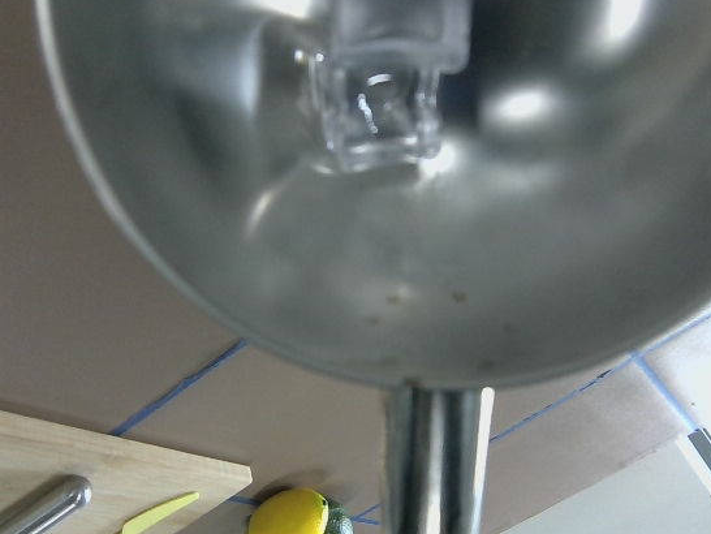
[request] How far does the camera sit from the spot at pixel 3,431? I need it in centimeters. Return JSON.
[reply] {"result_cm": 39.8}
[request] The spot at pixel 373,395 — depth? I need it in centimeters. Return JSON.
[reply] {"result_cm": 54.1}
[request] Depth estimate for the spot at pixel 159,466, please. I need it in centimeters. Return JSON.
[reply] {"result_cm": 48.9}
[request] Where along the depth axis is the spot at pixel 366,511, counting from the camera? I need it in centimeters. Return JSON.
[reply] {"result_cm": 76.4}
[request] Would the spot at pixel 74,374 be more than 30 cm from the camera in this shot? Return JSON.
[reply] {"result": true}
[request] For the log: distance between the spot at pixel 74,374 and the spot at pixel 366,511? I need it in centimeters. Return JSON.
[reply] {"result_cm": 47.7}
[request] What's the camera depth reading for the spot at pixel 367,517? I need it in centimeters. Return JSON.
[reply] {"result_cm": 78.1}
